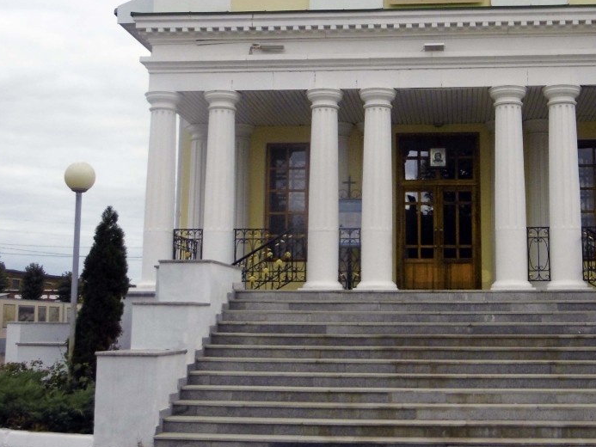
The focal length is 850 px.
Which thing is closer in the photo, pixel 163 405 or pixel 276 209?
pixel 163 405

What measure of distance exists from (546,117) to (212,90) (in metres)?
6.44

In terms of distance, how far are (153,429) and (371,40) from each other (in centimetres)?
792

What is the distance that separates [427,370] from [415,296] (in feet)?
7.36

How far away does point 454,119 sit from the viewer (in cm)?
1665

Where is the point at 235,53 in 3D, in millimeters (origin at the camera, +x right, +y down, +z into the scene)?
(-1090, -2975, 14871)

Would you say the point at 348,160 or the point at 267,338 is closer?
the point at 267,338

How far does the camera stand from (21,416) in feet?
32.6

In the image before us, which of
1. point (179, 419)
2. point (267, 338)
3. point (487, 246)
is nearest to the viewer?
point (179, 419)

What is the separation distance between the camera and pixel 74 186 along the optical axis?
11.9m

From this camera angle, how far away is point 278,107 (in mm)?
16088

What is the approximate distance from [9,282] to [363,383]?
47570mm

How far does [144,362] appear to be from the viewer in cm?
956

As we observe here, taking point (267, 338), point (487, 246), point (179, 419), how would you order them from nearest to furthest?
point (179, 419) → point (267, 338) → point (487, 246)

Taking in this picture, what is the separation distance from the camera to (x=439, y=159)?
1688 cm

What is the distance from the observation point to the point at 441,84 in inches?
560

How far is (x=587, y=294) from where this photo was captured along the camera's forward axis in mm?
12119

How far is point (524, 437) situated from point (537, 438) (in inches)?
5.6

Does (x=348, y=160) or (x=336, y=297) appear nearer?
(x=336, y=297)

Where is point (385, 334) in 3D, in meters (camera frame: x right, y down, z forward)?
(1.18, 1.48, 11.36)

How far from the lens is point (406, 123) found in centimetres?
1698

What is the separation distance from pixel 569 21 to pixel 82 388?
949 cm

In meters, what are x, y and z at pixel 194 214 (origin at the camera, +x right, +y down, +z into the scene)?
(-2.03, -0.19, 17.17)
